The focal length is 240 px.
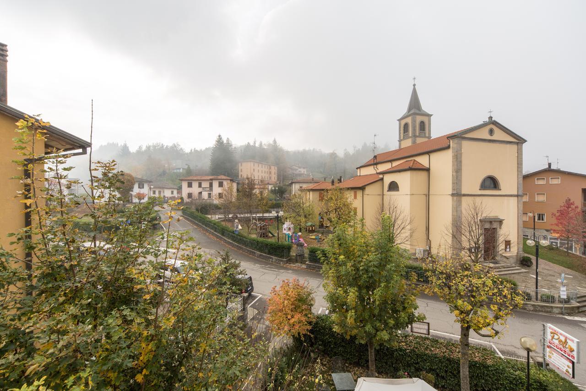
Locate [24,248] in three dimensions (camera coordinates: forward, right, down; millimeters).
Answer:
(2660, -2981, 584)

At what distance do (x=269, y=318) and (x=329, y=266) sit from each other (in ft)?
9.21

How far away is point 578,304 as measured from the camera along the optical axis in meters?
12.6

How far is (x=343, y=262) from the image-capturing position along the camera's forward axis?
25.0 feet

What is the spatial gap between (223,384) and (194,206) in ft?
144

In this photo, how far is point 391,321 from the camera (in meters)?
6.84

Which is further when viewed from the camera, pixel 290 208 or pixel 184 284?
pixel 290 208

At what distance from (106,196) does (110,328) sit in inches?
84.0

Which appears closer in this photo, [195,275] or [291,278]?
[195,275]

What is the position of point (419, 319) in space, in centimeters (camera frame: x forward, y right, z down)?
(744, 393, 384)

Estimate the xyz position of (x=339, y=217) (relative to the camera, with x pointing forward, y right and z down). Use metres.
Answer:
(23.08, 4.52, 2.07)

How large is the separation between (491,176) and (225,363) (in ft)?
77.7

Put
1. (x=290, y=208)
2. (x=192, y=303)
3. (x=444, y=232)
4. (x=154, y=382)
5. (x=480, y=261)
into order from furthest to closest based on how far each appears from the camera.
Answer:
(x=290, y=208) > (x=444, y=232) > (x=480, y=261) > (x=192, y=303) > (x=154, y=382)

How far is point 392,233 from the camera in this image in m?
7.47

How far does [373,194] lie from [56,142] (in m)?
23.4

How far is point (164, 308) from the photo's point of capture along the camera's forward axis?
3.10m

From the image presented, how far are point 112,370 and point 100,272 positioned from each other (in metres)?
1.11

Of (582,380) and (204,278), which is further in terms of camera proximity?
(582,380)

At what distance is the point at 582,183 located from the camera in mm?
27156

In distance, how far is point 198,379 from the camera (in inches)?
104

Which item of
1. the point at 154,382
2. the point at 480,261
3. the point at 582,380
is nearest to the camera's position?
the point at 154,382

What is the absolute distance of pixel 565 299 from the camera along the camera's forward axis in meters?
12.6

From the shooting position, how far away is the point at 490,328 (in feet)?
21.5
